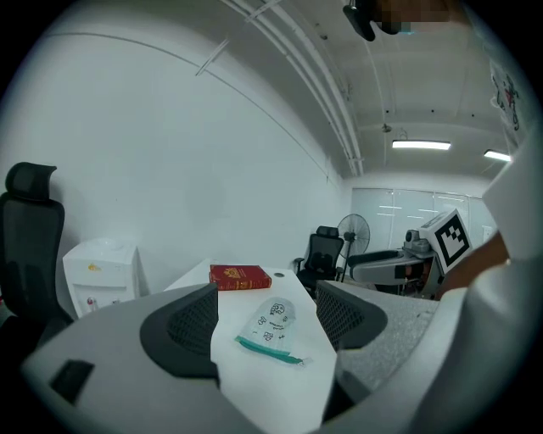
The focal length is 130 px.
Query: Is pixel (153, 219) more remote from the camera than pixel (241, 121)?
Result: no
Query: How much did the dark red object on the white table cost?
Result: I can't tell its price from the photo.
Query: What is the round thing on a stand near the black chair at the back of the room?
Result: A fan
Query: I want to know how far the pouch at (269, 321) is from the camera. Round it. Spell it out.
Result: thirty-one centimetres
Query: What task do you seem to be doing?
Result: Reaching for a clear plastic bag on the table
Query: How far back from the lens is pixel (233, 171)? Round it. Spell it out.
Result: ninety-six centimetres
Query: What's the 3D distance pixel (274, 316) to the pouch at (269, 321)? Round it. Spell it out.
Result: two centimetres
